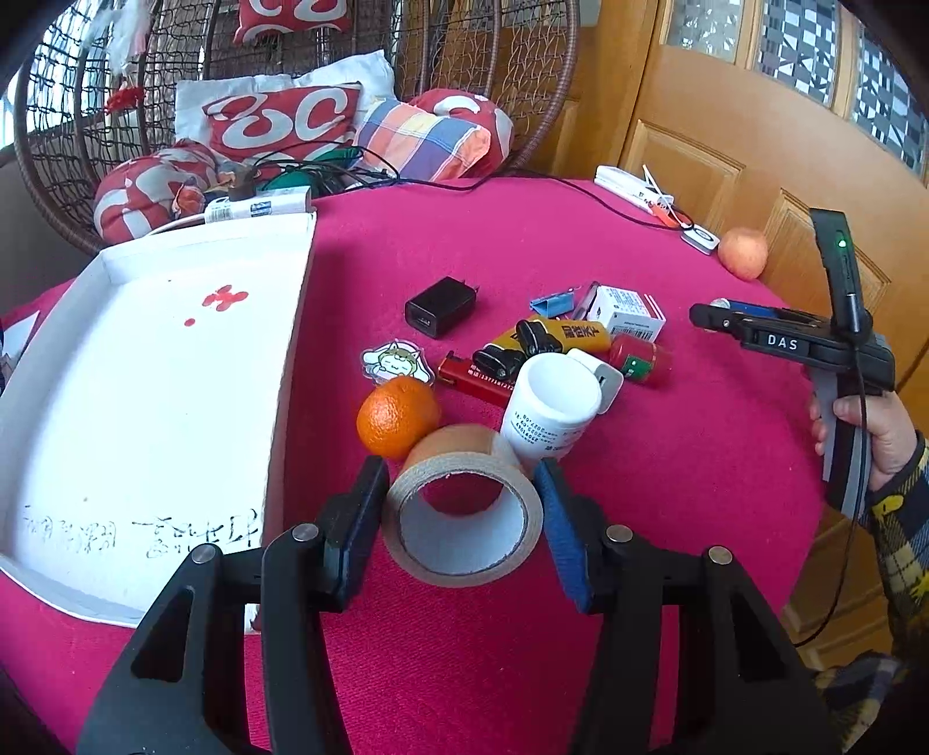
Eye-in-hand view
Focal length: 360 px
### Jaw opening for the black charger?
About 3.3 cm.

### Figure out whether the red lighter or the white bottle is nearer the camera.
It looks like the white bottle is nearer.

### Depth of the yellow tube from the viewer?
About 22.2 cm from the camera.

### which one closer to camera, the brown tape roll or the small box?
the brown tape roll

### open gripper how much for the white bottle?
The white bottle: about 3.3 cm.

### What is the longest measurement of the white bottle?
I make the white bottle about 5.0 cm.

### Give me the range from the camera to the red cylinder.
The camera is 21.6 cm from the red cylinder.

